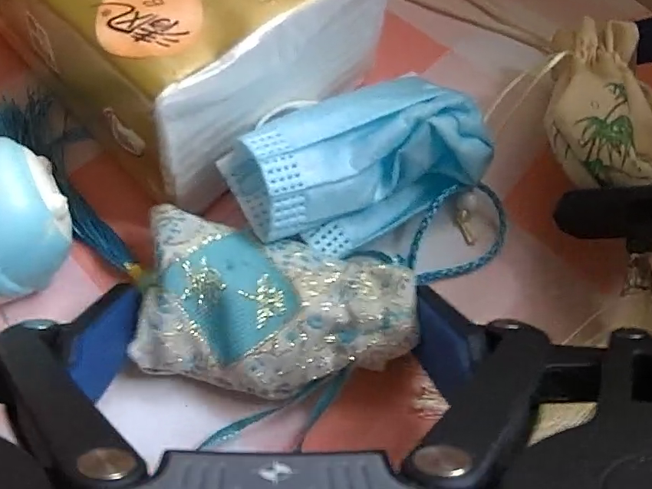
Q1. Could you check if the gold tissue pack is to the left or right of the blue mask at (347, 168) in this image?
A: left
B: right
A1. A

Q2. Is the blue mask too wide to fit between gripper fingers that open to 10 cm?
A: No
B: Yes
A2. A

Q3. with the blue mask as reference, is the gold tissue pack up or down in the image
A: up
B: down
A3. A

